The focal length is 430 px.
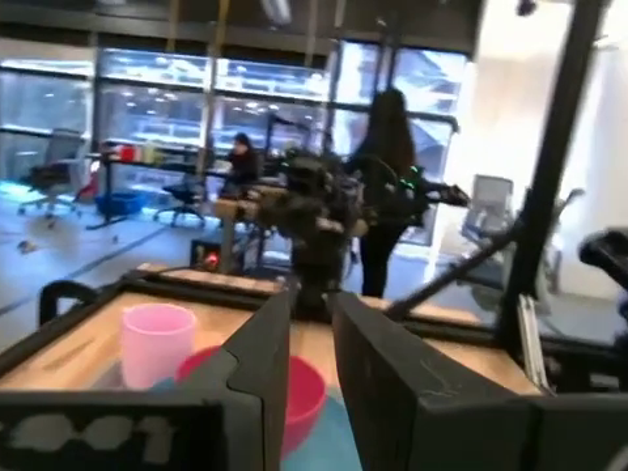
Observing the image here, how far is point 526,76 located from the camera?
464.0 centimetres

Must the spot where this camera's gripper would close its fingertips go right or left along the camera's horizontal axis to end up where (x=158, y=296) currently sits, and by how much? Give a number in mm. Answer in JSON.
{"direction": "left", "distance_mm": 315}

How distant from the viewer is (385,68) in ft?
15.811

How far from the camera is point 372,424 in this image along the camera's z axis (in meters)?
0.078

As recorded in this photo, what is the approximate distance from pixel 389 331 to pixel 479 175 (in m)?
5.080

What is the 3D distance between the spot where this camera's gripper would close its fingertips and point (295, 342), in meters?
0.632

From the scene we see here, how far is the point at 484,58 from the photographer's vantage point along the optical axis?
4.671 meters

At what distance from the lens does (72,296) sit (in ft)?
2.276

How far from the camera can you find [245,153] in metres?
3.911

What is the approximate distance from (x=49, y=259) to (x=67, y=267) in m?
0.261

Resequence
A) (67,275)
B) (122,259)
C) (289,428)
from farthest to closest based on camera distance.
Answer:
(122,259) → (67,275) → (289,428)

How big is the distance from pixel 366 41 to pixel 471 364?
469.2 centimetres

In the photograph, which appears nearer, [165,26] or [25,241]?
[25,241]

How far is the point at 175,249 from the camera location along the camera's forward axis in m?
4.019

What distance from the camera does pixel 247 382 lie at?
0.202ft

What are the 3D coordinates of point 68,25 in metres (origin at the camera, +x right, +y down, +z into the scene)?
(-2.839, -2.435, 4.656)

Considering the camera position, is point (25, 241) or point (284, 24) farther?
point (284, 24)

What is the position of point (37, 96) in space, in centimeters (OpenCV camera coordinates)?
(-325.0, -164.0, 469.1)

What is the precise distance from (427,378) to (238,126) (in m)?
5.036

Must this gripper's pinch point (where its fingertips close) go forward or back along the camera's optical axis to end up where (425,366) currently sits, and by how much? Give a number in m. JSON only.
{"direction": "back", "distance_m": 0.041}

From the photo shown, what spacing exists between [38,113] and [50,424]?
5878mm

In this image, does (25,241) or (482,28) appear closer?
(25,241)

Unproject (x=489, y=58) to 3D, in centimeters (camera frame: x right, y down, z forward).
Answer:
(185.4, -188.0, 466.6)

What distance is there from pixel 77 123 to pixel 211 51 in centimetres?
178.2

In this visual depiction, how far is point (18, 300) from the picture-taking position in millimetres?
2546

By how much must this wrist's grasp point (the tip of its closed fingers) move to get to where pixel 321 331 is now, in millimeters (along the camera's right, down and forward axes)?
(11, 156, 671)

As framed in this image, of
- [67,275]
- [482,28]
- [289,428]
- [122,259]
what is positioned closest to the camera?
[289,428]
